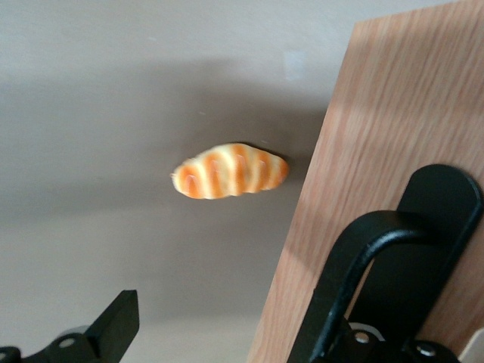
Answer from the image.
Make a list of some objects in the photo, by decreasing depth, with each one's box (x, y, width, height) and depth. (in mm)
- toy bread loaf: [171, 143, 118, 56], 323 mm
- light brown wooden board: [248, 0, 236, 363], 124 mm

